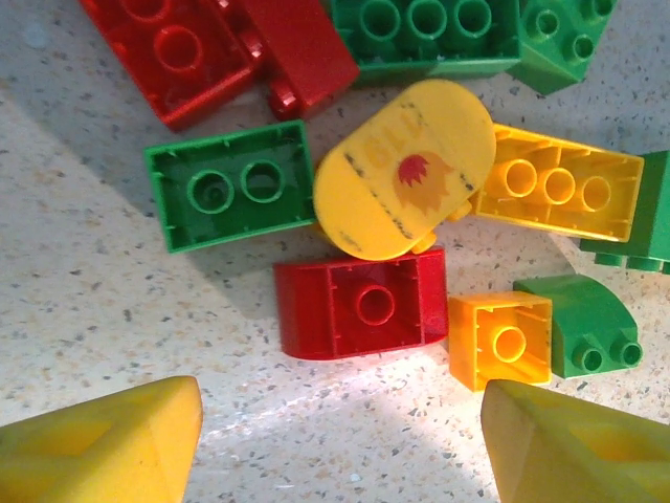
real distance the orange brick @ (x=500, y=337) to the upturned red brick @ (x=361, y=304): 2.2 inches
the orange brick @ (x=500, y=337) distance from viewpoint: 5.9 inches
distance camera to the upturned red brick @ (x=361, y=304): 5.4 inches
the spot at pixel (x=16, y=389) depth estimate: 5.4 inches
